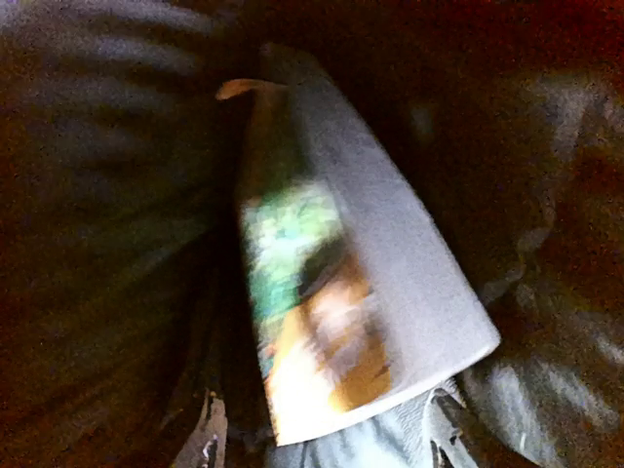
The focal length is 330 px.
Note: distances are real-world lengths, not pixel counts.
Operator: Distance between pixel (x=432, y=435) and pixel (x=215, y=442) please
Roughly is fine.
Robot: approx. 7 centimeters
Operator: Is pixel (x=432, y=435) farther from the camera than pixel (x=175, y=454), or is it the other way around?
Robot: pixel (x=432, y=435)
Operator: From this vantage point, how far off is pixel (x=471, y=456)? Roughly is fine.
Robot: approx. 6 centimeters
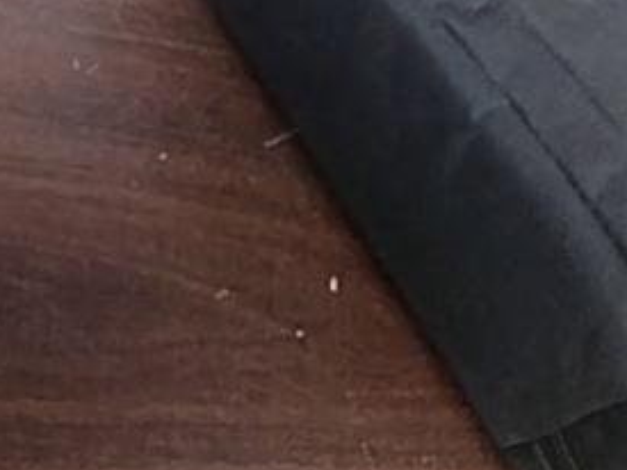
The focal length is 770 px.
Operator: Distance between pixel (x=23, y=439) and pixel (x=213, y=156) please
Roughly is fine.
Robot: approx. 11 centimeters
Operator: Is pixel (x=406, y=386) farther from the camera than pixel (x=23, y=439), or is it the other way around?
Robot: pixel (x=406, y=386)
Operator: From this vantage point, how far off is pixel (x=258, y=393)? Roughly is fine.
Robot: approx. 24 centimeters
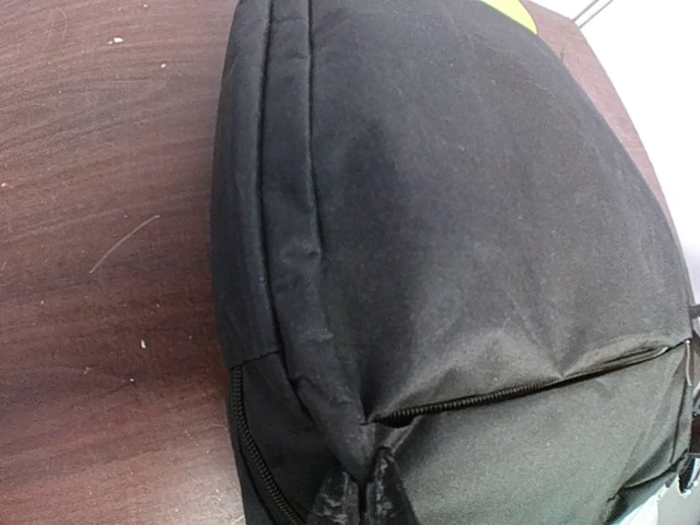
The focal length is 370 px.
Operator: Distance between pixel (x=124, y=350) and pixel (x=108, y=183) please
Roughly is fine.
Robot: approx. 10 centimeters
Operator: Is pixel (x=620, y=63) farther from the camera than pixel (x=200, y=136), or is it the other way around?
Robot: pixel (x=620, y=63)
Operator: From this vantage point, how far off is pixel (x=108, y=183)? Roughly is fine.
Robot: approx. 19 centimeters
